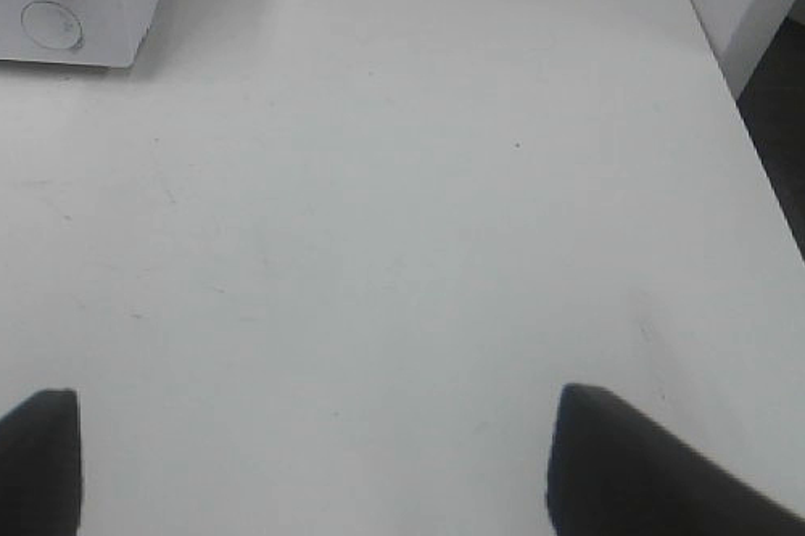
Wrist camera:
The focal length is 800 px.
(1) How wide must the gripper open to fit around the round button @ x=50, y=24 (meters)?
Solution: Around 0.036 meters
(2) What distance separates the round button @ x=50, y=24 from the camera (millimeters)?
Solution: Around 496 millimeters
